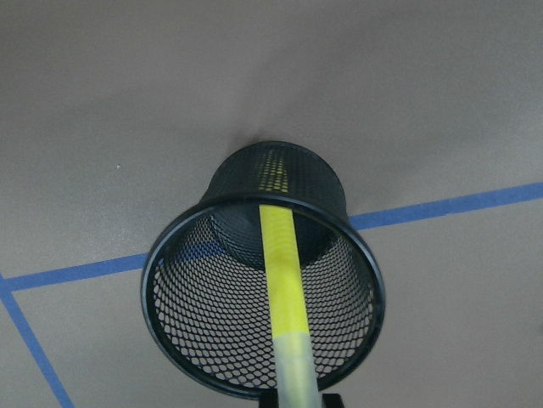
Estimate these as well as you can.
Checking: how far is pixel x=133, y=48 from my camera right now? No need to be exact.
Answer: 205 mm.
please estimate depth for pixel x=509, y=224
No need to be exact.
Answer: 228 mm.
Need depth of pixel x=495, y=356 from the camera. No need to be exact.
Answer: 262 mm.
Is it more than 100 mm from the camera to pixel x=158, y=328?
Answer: Yep.
